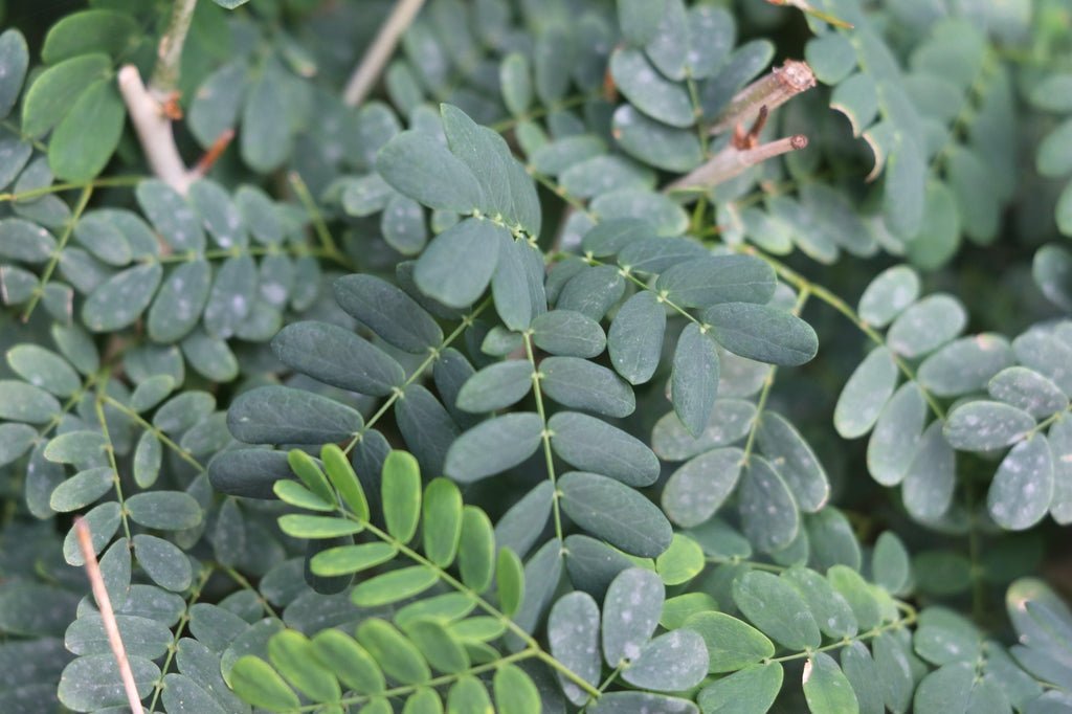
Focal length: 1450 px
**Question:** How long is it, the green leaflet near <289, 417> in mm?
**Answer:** 24

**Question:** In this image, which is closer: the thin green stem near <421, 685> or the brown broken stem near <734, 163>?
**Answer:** thin green stem

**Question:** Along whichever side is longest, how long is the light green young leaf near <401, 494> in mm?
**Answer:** 15

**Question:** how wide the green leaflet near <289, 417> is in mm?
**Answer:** 10

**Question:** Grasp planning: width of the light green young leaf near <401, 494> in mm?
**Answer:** 6

